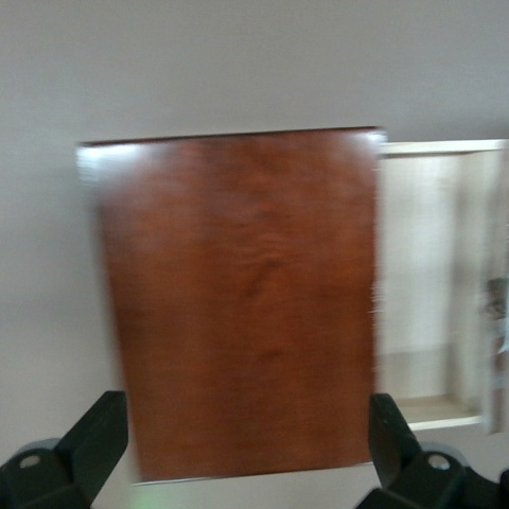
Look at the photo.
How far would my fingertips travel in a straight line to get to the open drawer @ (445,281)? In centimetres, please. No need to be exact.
40 cm.
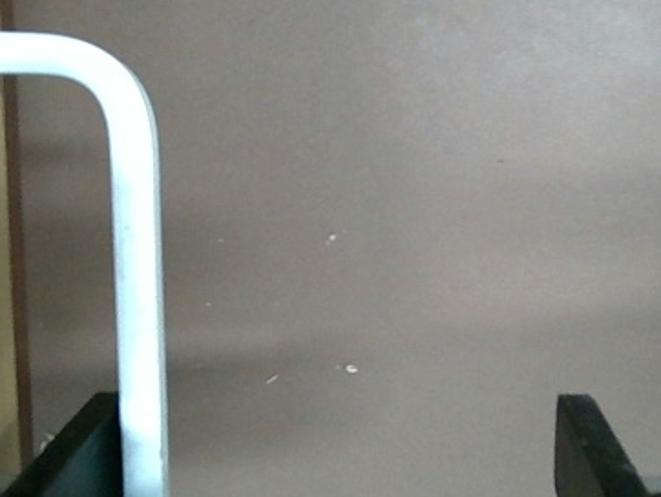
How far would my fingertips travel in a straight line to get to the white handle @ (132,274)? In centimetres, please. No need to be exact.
7 cm.
